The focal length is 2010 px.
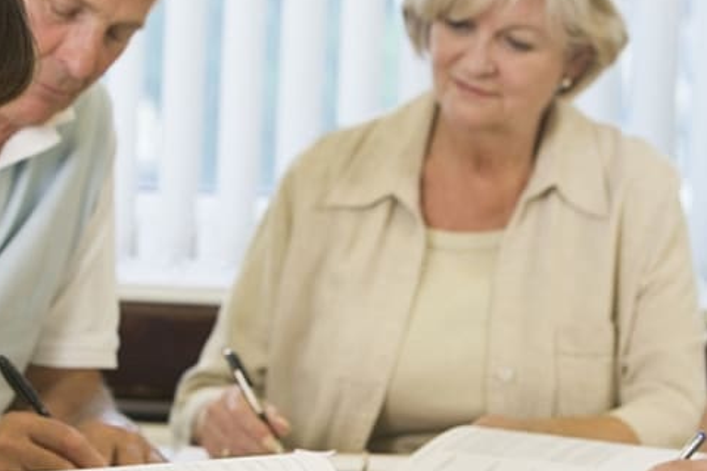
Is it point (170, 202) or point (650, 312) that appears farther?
point (170, 202)

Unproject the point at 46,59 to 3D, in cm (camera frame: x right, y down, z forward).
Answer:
(-37, -21, 244)

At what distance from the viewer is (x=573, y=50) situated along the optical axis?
294 cm

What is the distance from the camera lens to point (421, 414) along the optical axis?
2.83 metres

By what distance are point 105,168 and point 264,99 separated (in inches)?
30.9

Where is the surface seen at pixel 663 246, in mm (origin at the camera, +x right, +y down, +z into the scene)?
(443, 16, 2864)

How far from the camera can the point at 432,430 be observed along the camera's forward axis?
284 centimetres

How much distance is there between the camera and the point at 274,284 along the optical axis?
116 inches

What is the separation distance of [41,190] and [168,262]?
2.88 ft

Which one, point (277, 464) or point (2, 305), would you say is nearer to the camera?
point (277, 464)

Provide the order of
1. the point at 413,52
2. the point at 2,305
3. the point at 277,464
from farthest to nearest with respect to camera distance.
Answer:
the point at 413,52 > the point at 2,305 > the point at 277,464

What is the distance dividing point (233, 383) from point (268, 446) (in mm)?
539

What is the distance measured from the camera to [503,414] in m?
2.79

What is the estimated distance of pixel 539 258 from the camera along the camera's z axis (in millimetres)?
2844

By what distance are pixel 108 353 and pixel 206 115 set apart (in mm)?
866

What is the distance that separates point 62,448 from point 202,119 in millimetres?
1529

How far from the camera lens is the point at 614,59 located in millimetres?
2982

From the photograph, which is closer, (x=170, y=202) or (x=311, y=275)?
(x=311, y=275)

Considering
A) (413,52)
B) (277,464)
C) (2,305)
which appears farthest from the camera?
(413,52)

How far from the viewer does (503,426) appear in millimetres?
2445

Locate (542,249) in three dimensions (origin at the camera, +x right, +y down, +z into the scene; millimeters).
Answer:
(268, 20, 2846)

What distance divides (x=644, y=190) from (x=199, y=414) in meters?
0.72

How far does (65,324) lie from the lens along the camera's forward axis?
2.69 meters
